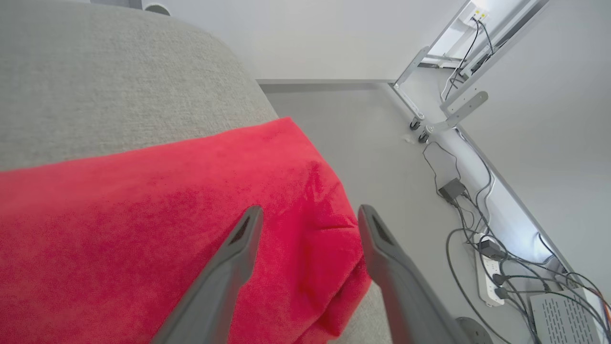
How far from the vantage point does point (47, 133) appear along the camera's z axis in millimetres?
153

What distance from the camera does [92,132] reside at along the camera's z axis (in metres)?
0.16
